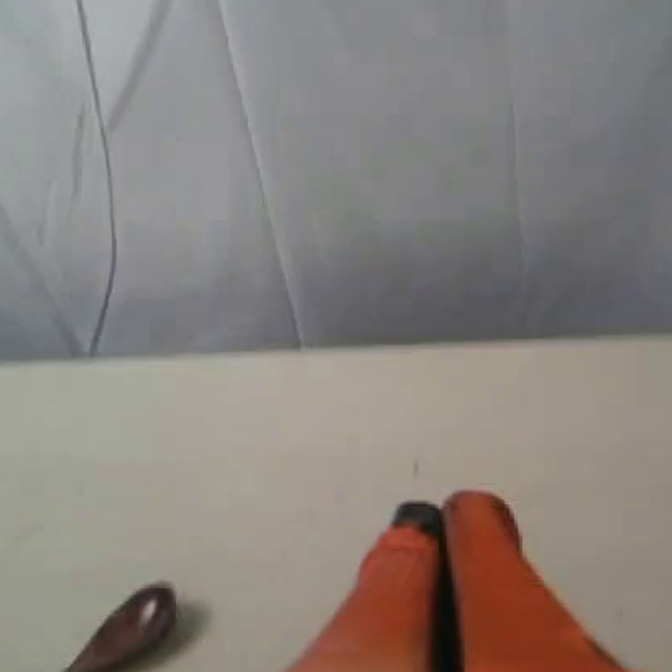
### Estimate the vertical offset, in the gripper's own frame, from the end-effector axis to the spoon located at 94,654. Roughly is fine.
down: 24 centimeters

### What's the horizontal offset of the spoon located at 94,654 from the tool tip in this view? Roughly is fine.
left: 19 centimeters

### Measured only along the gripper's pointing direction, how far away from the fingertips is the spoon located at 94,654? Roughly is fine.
26 centimeters

